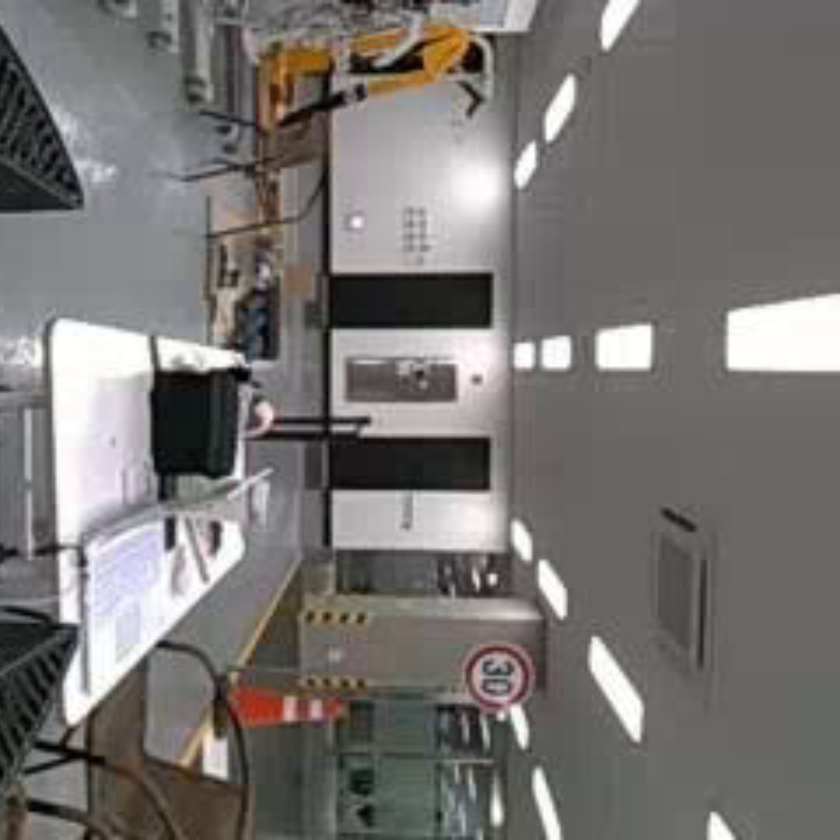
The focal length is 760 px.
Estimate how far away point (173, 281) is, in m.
3.921
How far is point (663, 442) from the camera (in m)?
4.529
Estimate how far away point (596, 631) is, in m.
5.976
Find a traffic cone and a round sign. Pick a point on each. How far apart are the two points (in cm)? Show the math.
Traffic cone: at (267, 708), depth: about 473.1 cm
Round sign: at (498, 663), depth: about 479.2 cm
Offset across the image: about 148.0 cm
Depth offset = 479.2 - 473.1 = 6.1 cm
Distance = sqrt(offset across the image^2 + depth offset^2) = sqrt(148.0^2 + 6.1^2) = 148.1 cm
